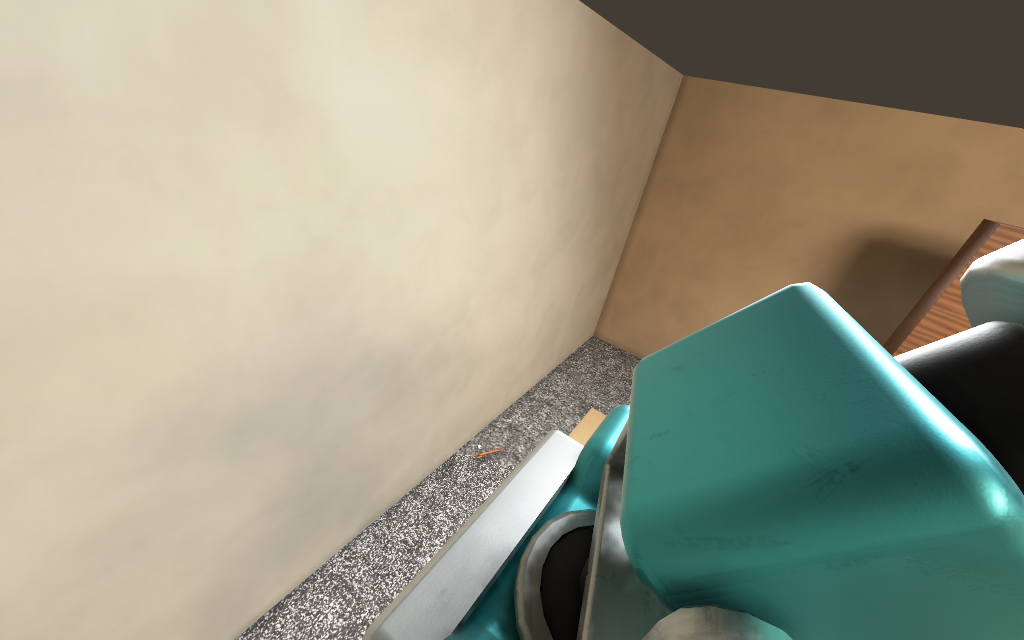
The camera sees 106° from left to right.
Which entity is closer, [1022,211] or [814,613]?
[814,613]

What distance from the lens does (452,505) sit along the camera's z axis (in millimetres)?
1413

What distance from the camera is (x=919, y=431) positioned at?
7.8cm

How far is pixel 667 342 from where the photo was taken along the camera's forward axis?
2.408 m

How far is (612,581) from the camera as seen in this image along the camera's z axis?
17.8 centimetres

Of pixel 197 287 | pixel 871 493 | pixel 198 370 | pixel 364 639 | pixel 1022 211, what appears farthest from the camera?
pixel 1022 211

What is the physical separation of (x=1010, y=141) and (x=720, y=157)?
3.141 ft

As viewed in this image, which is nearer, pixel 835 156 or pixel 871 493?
pixel 871 493

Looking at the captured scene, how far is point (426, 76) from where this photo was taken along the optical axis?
745 mm

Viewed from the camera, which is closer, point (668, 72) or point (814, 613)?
point (814, 613)

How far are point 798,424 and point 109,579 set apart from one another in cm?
102.5

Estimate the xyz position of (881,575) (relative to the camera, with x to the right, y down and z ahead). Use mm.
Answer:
(76, 52, 80)

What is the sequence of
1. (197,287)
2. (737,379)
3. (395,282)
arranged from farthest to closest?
(395,282), (197,287), (737,379)

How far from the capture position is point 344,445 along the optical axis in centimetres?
101.4

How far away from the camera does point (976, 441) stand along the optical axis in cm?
7.6

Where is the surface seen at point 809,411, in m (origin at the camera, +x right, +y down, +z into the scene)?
(0.075, 0.023, 0.098)

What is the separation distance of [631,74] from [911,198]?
129.4 cm

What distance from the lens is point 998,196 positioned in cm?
149.1

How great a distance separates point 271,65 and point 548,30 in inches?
28.04

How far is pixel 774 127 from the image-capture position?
70.85 inches

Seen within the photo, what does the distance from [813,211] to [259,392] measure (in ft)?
7.415

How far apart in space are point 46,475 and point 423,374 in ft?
2.438

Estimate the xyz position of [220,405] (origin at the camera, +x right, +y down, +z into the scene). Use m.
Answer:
(-0.515, 0.151, 0.689)
